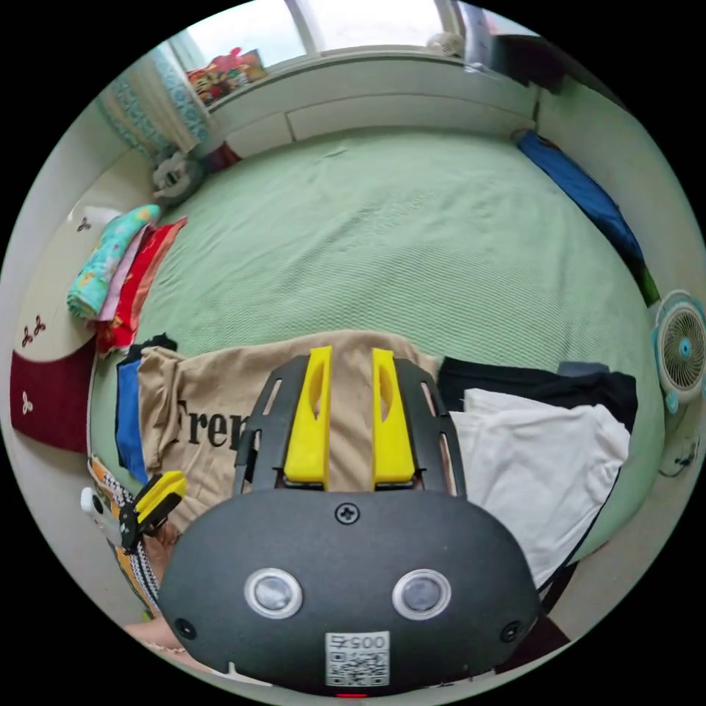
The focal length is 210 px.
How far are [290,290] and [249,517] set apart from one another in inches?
15.26

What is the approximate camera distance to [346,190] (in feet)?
1.501

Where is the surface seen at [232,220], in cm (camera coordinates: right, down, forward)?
(-41.2, -45.3, 52.4)

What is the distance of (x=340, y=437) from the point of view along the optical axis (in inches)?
10.95

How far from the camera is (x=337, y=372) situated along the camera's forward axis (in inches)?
11.77

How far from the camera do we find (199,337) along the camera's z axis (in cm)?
38.4

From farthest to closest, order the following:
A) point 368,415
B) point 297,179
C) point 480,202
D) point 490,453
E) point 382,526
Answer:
point 297,179 → point 480,202 → point 368,415 → point 490,453 → point 382,526

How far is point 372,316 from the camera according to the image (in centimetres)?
32.6

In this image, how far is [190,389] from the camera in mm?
332

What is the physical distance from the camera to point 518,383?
0.621ft

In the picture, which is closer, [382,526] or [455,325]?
[382,526]

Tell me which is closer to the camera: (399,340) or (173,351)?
(399,340)

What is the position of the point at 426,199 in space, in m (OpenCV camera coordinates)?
(0.173, -0.380, 0.397)

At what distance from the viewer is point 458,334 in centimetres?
28.7

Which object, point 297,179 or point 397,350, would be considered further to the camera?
point 297,179

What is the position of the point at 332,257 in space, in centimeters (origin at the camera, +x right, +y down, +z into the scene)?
(-4.7, -19.5, 38.0)

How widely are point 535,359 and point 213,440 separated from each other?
0.574 m

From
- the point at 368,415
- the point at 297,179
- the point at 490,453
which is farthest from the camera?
the point at 297,179

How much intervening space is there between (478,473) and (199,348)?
0.526m

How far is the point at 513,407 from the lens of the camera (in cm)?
17.3

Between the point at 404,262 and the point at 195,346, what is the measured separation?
47.5cm

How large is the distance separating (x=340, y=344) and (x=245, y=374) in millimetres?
176

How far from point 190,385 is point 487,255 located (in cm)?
63.4
